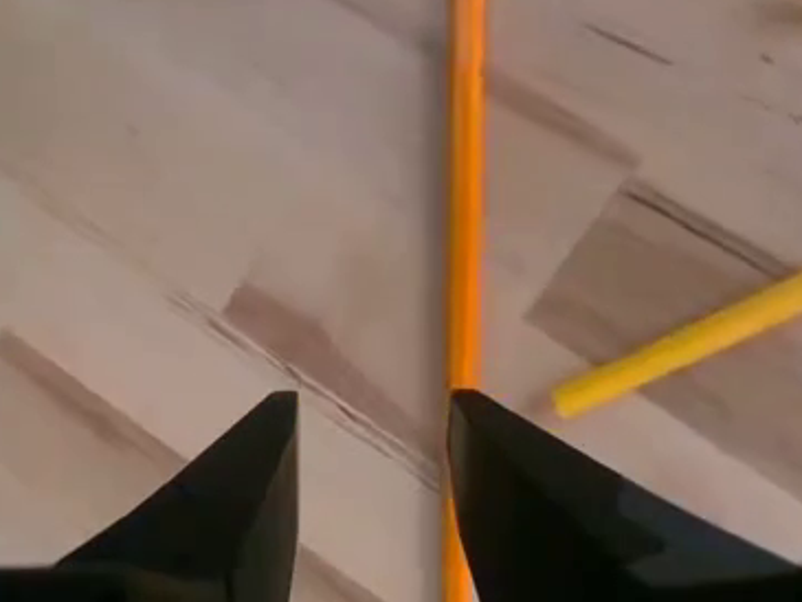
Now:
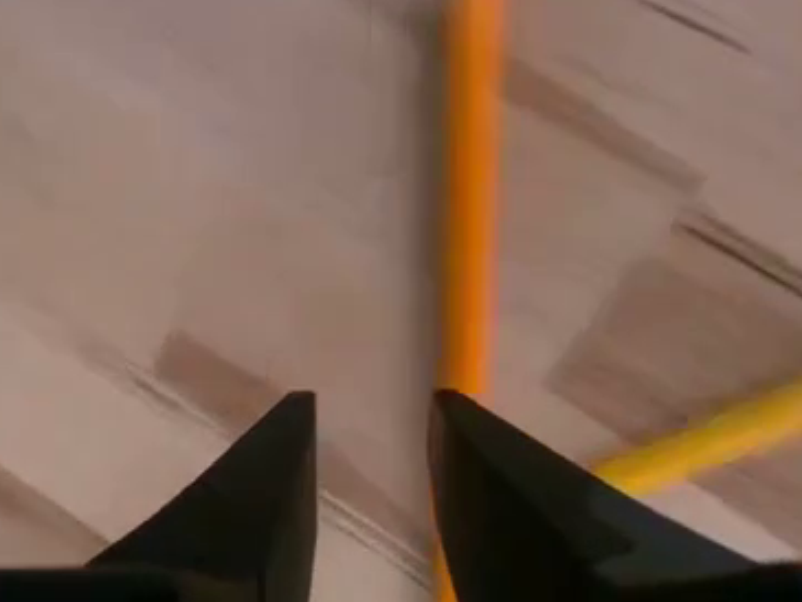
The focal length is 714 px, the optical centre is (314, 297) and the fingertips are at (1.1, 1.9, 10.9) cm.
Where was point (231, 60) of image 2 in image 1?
[289, 72]
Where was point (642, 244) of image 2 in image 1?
[597, 208]
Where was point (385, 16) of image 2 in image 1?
[403, 39]
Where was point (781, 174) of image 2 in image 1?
[698, 154]
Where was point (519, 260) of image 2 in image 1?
[505, 222]
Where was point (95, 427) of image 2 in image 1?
[176, 361]
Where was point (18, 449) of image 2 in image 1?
[114, 381]
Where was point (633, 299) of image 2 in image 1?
[591, 251]
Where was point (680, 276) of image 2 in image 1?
[626, 232]
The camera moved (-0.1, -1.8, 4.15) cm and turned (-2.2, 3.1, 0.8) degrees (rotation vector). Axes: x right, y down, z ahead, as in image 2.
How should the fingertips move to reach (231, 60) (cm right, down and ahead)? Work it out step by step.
Same point in image 1: (289, 72)
Lens distortion: small
With the camera's turn undone = (289, 72) rotated by (2.2, -3.1, -0.8) degrees = (246, 41)
Shift in y = 41 − 60 = -19 px
Pixels from centre = 41 − 297 = -256 px
Depth = (focal length × move down − pixels from centre × move ahead) ÷ shift = (714 × (-1.8) − (-256) × 4.15) ÷ (-19) = (-1285.2 − (-1062.4)) ÷ (-19) = -222.8 ÷ (-19) = 11.7 cm
Right of the camera = (x − centre x) × depth ÷ focal length = (231 − 314) × 11.7 ÷ 714 = -1.4 cm
Down from the camera = (y − centre y) × depth ÷ focal length = (60 − 297) × 11.7 ÷ 714 = -3.9 cm
Offset = (right, down, depth) − fingertips = (-1.4, -3.9, 11.7) − (1.1, 1.9, 10.9) = (-2.5, -5.8, 0.8) cm
Is that point where the fingertips would close? no
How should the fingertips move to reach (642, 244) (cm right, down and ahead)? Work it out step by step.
Same point in image 1: (597, 208)
Lens distortion: small
With the camera's turn undone = (597, 208) rotated by (2.2, -3.1, -0.8) degrees = (553, 178)
Shift in x = 553 − 642 = -89 px
Pixels from centre = 553 − 314 = 239 px
Depth = (focal length × move right − pixels from centre × move ahead) ÷ shift = (714 × (-0.1) − 239 × 4.15) ÷ (-89) = (-71.4 − 991.85) ÷ (-89) = -1063.25 ÷ (-89) = 11.9 cm
Right of the camera = (x − centre x) × depth ÷ focal length = (642 − 314) × 11.9 ÷ 714 = 5.5 cm
Down from the camera = (y − centre y) × depth ÷ focal length = (244 − 297) × 11.9 ÷ 714 = -0.9 cm
Offset = (right, down, depth) − fingertips = (5.5, -0.9, 11.9) − (1.1, 1.9, 10.9) = (4.4, -2.8, 1.0) cm
Is that point where the fingertips would close? no
